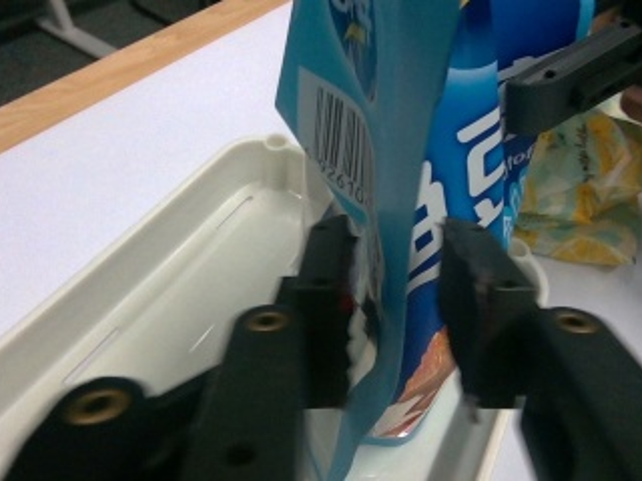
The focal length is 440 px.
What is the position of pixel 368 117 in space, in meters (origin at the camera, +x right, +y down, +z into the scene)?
(0.010, -0.026, 0.090)

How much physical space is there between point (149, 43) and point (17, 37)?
1546mm

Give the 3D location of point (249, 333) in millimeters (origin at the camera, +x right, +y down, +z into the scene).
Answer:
(-11, 15, 70)

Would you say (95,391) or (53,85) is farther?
(53,85)

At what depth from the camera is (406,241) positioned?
0.271 ft

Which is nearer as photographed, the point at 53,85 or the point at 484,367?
the point at 484,367

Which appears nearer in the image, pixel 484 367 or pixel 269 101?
pixel 484 367

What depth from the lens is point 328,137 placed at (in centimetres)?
12.1

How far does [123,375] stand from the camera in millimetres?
224

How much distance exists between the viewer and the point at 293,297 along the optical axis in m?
0.081

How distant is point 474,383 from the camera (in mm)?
79

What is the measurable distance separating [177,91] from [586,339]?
0.386m

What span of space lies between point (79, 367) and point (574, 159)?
0.279 m

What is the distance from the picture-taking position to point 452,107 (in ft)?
0.331

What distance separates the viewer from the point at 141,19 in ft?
5.775

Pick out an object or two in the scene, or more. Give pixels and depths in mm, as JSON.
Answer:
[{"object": "blue pouch", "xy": [402, 201], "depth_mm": 81}]

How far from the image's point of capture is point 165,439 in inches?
2.56

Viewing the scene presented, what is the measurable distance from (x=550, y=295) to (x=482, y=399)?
0.215 m
